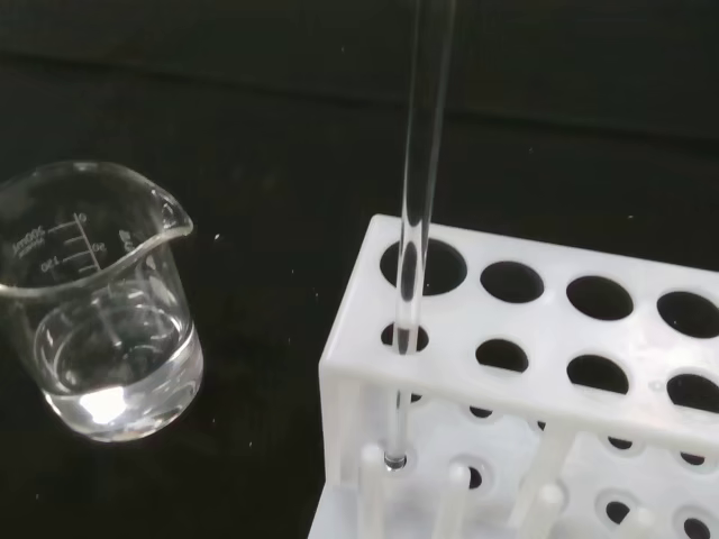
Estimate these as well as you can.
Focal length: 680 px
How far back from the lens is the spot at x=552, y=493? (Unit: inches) about 7.9 in
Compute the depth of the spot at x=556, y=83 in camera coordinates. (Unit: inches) about 18.5 in
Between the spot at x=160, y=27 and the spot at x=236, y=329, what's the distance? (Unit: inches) about 11.6 in
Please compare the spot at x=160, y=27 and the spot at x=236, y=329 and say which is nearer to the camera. the spot at x=236, y=329
